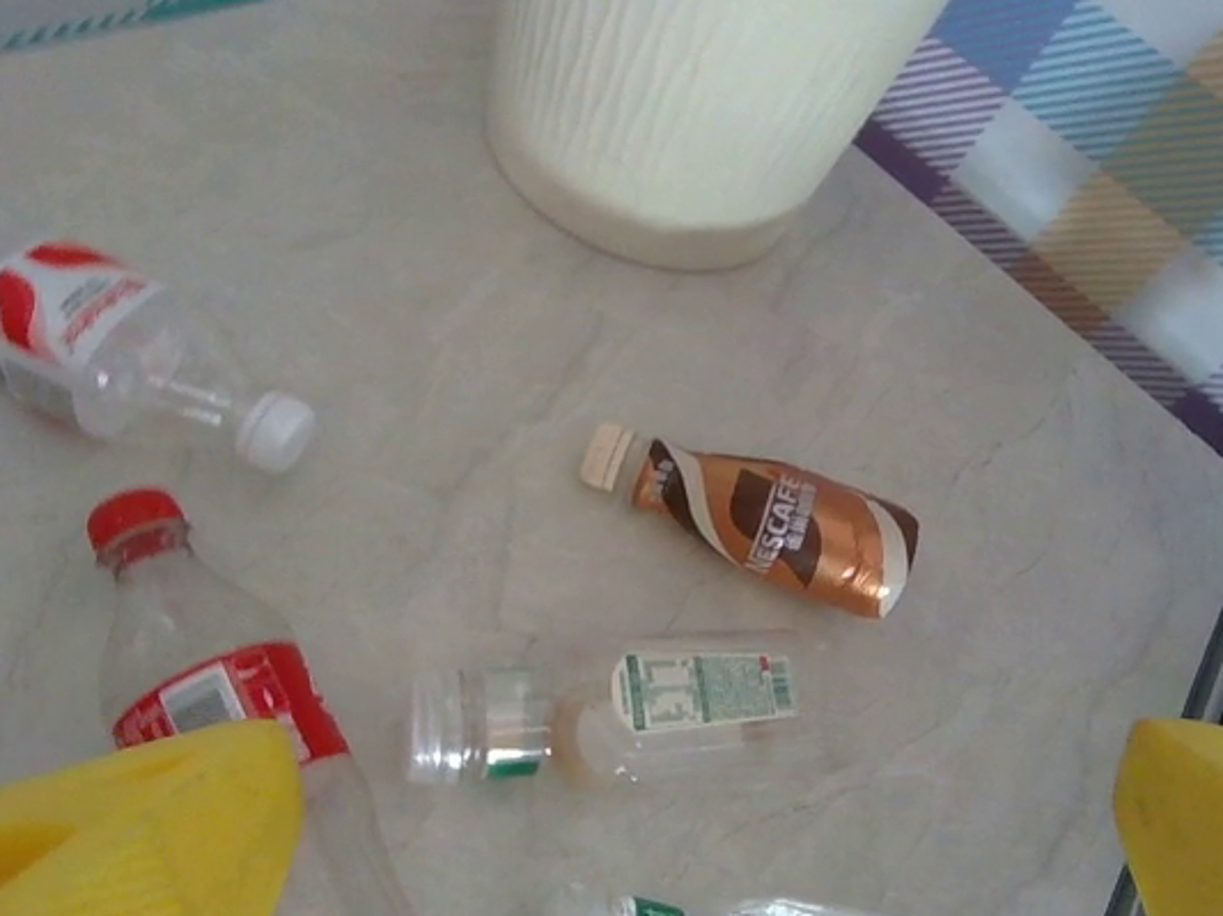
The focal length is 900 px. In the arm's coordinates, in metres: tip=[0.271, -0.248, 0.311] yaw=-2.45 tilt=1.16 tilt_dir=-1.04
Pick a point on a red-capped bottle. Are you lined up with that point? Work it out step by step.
Red-capped bottle: pixel (209, 682)
Where the gripper would land, going straight down: below the picture
Error right in the picture ≈ -0.087 m
Error up in the picture ≈ 0.086 m
Picture right, in the arm's axes = (cos(yaw), sin(yaw)) = (cos(-2.45), sin(-2.45)) = (-0.770, -0.638)
Picture up, in the arm's axes = (-sin(yaw), cos(yaw)) = (0.638, -0.770)
Move = error right · picture right + error up · picture up = -0.087 · (-0.770, -0.638) + 0.086 · (0.638, -0.770) = (0.122, -0.011) m
Target = tip + move = (0.271, -0.248) + (0.122, -0.011) = (0.393, -0.259) m
Length of the move = √(0.122² + (-0.011)²) = 0.122 m
Lined up (within 0.02 m)? 0.122 ≥ 0.02, so no
